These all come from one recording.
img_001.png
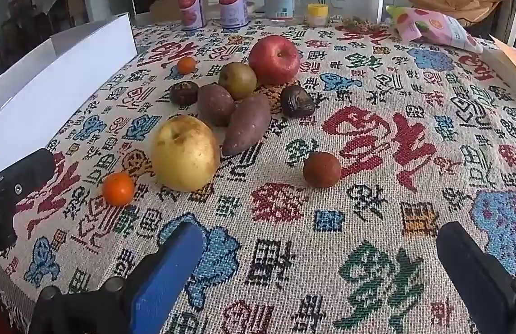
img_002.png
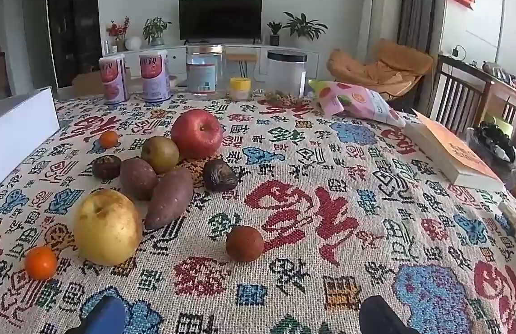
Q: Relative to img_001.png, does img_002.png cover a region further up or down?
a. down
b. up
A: b.
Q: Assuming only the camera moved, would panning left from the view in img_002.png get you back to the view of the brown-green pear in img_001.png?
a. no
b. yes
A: b.
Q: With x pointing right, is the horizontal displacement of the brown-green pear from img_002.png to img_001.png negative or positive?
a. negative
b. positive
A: b.
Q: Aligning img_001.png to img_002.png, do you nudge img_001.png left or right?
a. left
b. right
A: a.
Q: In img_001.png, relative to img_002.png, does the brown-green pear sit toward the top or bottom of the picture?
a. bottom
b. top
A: b.
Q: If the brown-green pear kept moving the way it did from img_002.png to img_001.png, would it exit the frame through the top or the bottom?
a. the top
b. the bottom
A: a.
